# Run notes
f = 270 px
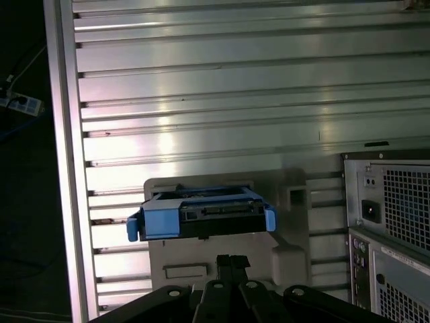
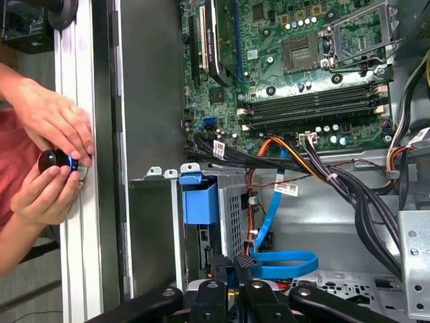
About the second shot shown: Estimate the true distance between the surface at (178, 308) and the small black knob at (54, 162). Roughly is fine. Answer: approx. 42 centimeters
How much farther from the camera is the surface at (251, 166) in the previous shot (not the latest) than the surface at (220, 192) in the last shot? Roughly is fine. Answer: 15 centimeters
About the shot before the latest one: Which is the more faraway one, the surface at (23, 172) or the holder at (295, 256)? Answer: the surface at (23, 172)
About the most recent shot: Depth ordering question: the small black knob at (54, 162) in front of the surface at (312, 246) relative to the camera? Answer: nope
